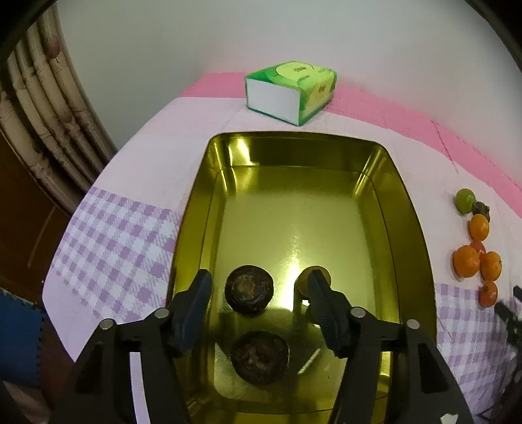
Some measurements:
To pick up the dark brown fruit located at (250, 292), how wide is it across? I need it in centimeters. Reply in plain English. -> About 3.5 centimeters across.
Of the two, the small tan fruit located at (308, 280) and the pink-and-lilac cloth located at (124, 235), which is closest to the camera? Reply in plain English. -> Going with the small tan fruit.
Roughly how far is the gold tin located at (414, 235) from the green tissue pack located at (290, 93) in the actual scene? I need it in centimeters. Reply in plain English. -> Close to 22.0 centimeters.
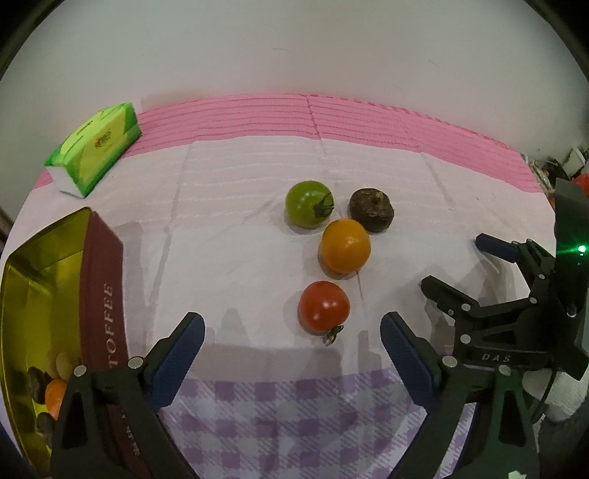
To pick up the green tomato located at (309, 203), how wide is it across? I need it in centimeters. Reply in plain English. -> About 3.6 centimeters across.
Of the two, the round red tomato located at (323, 307) and the green tomato located at (309, 203), which is closest to the camera? Reply in plain English. -> Going with the round red tomato.
Roughly how far is the round orange fruit located at (344, 245) from the dark brown wrinkled fruit located at (371, 210) in the actual scene? I need it in centimeters. Reply in plain English. -> Close to 5.0 centimeters.
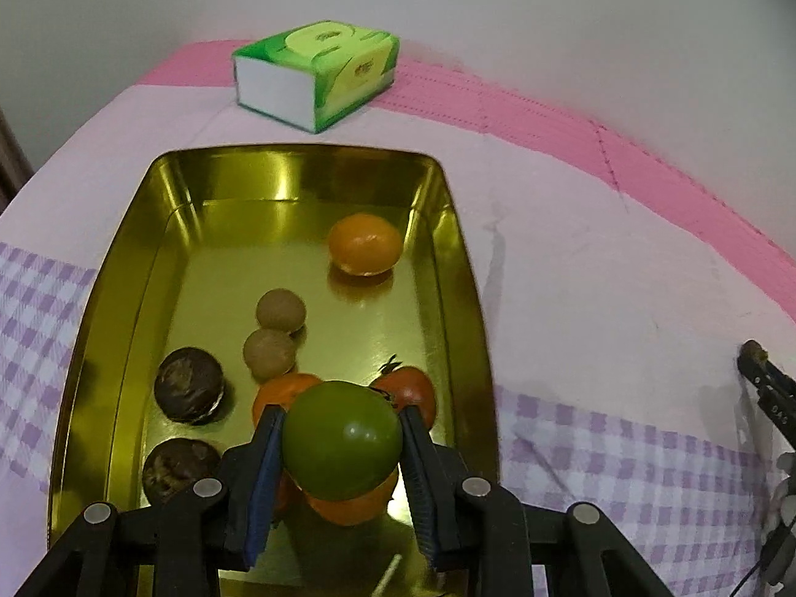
To pick up the orange located at (364, 243), how wide is it across? I need it in centimeters. Reply in plain English. -> About 4.2 centimeters across.
Of the two, the gold tray located at (123, 294) and the round green fruit located at (341, 440), which is closest to the camera? Reply in plain English. -> Going with the round green fruit.
Roughly how far is the round green fruit located at (341, 440) from the orange located at (364, 243) in the actual scene? I need it in centimeters. Reply in plain English. -> Close to 12.7 centimeters.
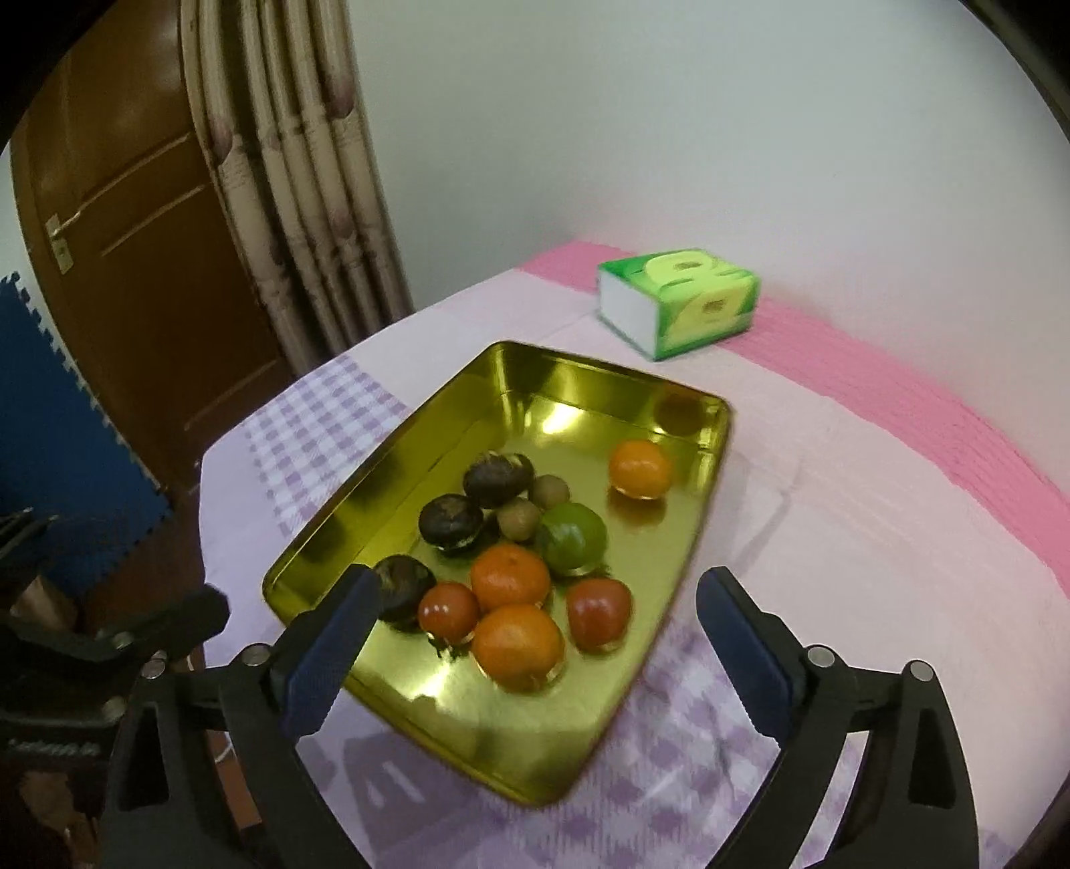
To pick up the dark fruit located at (499, 476), how wide is it across? I need it in centimeters. Reply in plain English. -> About 4.0 centimeters across.
Of the two, the tray located at (429, 415) and the dark fruit located at (499, 476), which is closest to the camera? Reply in plain English. -> Going with the dark fruit.
Roughly how far is the tray located at (429, 415) from the dark fruit located at (499, 476) in the actual scene? I need it in centimeters. Reply in plain English. -> Close to 7.0 centimeters.
